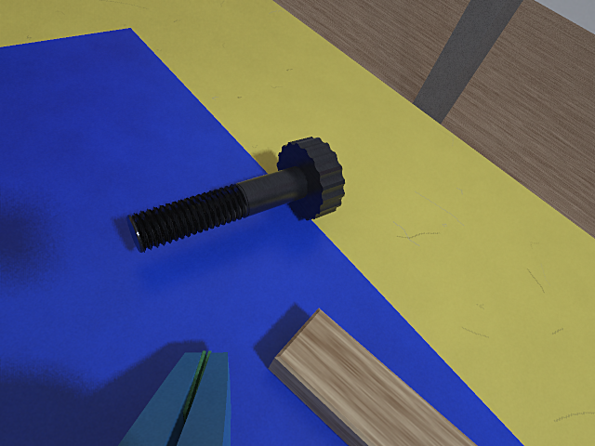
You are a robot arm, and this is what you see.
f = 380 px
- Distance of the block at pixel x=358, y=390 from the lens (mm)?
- Close to 134 mm.
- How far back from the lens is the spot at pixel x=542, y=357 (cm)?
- It's about 18 cm away.
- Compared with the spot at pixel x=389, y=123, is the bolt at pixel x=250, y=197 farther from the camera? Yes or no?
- No
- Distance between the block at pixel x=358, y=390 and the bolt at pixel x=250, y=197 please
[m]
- It's about 0.09 m.
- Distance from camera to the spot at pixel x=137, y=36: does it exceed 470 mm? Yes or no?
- No
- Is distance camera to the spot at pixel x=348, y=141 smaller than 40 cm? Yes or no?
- Yes
